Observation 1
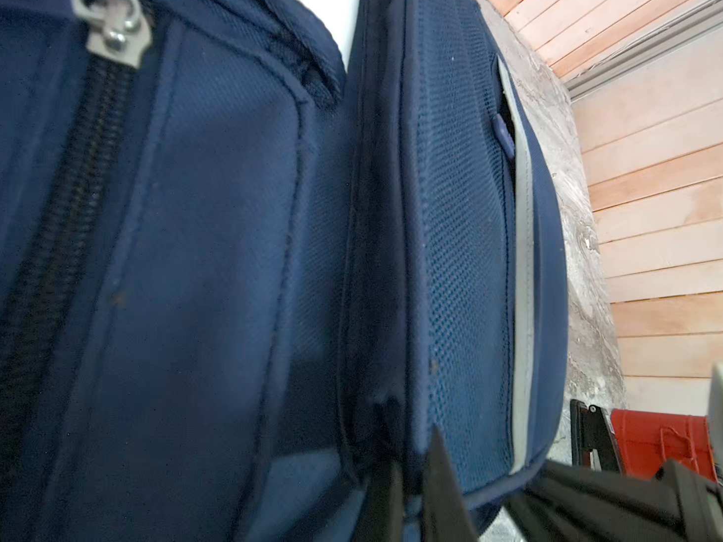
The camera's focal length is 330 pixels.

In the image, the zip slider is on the left.
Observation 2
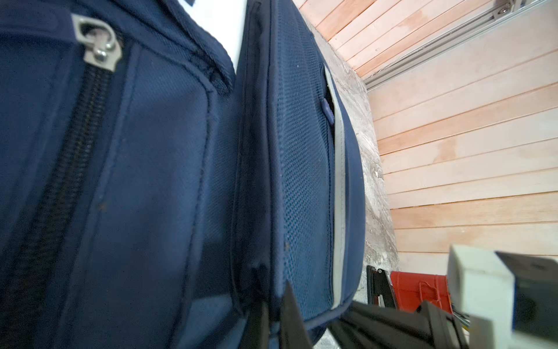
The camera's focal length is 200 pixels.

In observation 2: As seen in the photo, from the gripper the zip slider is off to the left.
